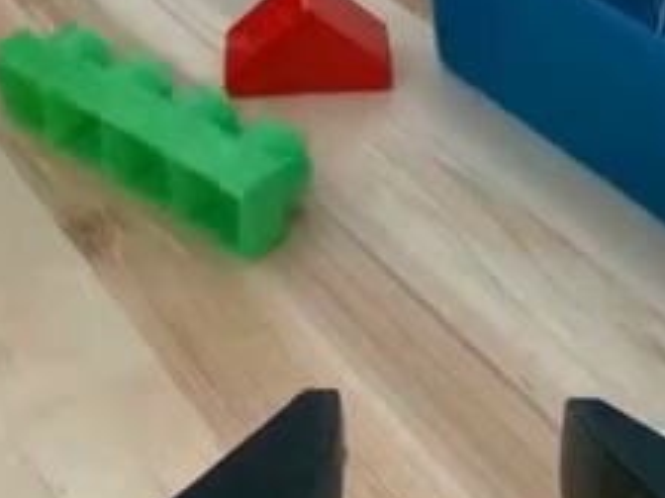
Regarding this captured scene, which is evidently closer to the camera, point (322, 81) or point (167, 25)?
point (322, 81)

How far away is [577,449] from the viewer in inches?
3.84

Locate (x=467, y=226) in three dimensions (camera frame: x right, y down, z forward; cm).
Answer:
(4.5, -0.7, 32.1)

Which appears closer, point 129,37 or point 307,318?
point 307,318

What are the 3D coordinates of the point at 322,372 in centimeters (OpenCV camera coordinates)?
(-0.3, 3.6, 28.1)

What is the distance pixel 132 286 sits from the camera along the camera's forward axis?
30.7 centimetres

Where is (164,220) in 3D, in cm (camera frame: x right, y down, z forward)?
(-5.6, -0.9, 32.8)

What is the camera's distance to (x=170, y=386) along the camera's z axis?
0.279m

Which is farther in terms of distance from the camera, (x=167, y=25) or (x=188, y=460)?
(x=167, y=25)

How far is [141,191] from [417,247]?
0.322 ft

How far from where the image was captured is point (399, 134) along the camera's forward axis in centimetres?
35.7

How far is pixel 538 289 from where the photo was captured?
30.1 cm

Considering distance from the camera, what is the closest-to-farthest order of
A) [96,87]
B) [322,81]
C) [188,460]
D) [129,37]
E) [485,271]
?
[188,460]
[485,271]
[96,87]
[322,81]
[129,37]

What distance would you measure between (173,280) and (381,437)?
0.088 meters

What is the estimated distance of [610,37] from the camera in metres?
0.291

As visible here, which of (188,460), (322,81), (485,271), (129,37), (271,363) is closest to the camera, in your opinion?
(188,460)

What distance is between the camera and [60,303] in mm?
303

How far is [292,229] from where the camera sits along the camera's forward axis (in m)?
0.324

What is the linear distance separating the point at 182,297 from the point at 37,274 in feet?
0.162

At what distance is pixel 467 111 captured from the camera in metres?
0.366

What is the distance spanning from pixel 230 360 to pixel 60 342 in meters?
0.052

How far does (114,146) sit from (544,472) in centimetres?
17.7
